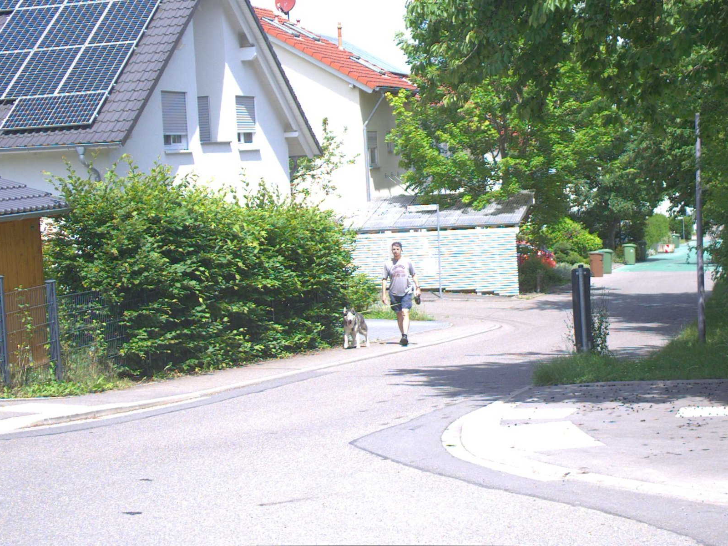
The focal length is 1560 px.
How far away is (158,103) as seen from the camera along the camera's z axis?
28.0 meters

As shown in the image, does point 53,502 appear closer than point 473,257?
Yes

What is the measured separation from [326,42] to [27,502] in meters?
45.9

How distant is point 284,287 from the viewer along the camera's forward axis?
23.4 metres

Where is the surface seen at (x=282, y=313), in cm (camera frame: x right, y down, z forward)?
(-125, 62, 2397)

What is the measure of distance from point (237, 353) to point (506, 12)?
24.9 ft

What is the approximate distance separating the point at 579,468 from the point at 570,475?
0.63 ft

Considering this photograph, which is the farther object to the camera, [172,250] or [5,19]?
[5,19]

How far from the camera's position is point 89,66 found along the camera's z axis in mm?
29388

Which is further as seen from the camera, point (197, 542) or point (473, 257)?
point (473, 257)

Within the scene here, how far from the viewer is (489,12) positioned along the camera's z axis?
15.8 meters

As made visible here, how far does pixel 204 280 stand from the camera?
1996 cm

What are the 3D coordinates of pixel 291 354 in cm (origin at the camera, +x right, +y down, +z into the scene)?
(-110, 124, 2385)

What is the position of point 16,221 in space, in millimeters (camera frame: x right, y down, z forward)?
(-3807, -559, 17101)

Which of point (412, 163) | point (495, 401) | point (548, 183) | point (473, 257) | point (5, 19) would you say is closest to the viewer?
point (495, 401)

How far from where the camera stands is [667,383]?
1557 centimetres

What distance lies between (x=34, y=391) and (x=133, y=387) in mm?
1782

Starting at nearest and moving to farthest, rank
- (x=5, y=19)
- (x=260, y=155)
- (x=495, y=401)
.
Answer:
(x=495, y=401)
(x=5, y=19)
(x=260, y=155)

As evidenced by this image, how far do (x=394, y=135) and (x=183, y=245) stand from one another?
34020 mm

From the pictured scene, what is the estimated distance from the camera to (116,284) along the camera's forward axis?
59.5 ft

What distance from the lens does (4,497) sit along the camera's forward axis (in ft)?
29.9

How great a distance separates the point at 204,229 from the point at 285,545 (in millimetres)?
12763

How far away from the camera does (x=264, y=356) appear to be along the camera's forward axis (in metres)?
22.8
